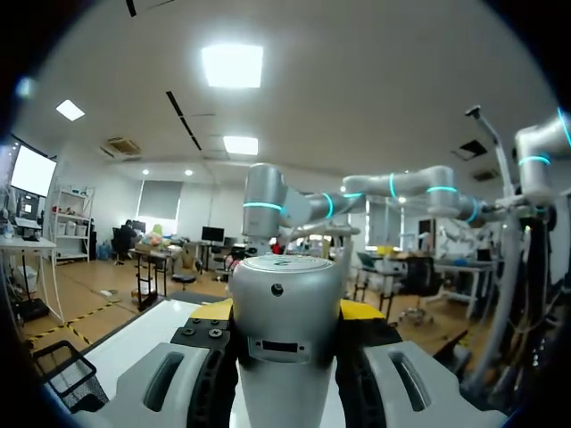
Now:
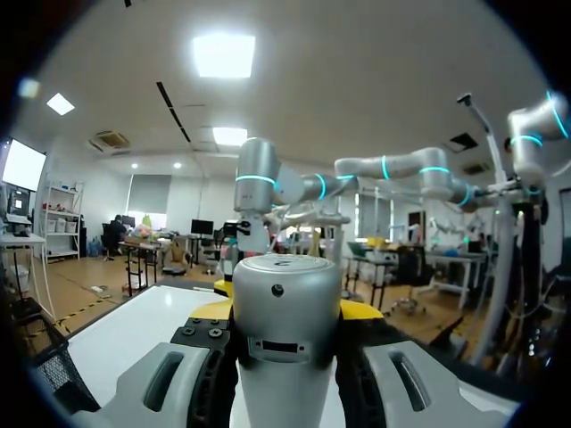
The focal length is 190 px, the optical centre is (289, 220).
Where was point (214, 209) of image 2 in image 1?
[225, 216]
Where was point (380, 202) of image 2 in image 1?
[391, 210]
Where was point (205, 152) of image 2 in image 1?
[216, 160]
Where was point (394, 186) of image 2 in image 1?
[405, 196]
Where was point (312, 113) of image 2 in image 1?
[322, 123]
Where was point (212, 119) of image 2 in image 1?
[223, 128]
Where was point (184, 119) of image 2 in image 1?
[194, 127]
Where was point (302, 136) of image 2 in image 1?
[312, 145]
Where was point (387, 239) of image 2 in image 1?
[397, 247]
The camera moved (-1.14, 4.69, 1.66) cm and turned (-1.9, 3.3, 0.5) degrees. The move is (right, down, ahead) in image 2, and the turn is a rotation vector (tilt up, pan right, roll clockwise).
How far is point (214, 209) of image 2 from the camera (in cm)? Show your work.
In image 1: (225, 216)
Lens distortion: small
With the camera's turn undone = (225, 216) rotated by (1.9, -3.3, -0.5) degrees = (212, 210)
Disparity in x = 212 - 214 = -2 px, too small to triangulate
Depth by eye ≈ 445.3 cm
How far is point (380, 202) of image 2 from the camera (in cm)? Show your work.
In image 1: (391, 210)
Lens distortion: too large to triangulate
Depth by eye ≈ 473.6 cm
